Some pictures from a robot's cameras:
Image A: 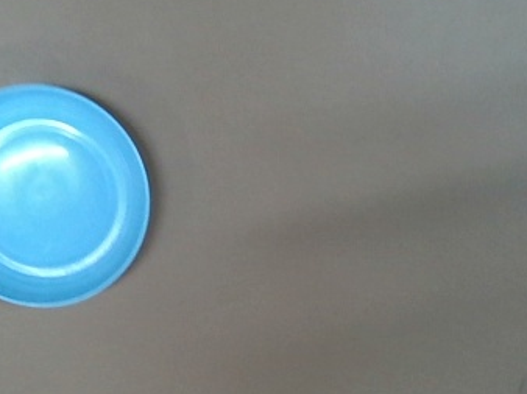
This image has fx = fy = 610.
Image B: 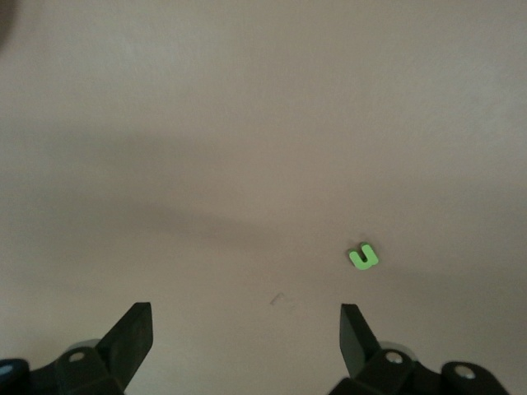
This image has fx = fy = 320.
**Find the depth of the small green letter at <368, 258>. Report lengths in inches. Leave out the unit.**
12.7

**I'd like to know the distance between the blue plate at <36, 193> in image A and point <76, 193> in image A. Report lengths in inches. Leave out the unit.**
1.5

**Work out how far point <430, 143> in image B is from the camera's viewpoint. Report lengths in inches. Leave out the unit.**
11.6

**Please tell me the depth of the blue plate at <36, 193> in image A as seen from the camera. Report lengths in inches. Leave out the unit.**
21.2

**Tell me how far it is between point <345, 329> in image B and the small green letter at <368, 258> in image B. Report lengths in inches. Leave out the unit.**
7.7

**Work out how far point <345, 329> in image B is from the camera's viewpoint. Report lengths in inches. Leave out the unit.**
5.4

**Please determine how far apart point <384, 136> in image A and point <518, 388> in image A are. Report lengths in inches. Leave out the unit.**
11.6

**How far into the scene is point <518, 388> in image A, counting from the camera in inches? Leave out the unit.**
24.7

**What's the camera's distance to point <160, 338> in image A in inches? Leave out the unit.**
22.7

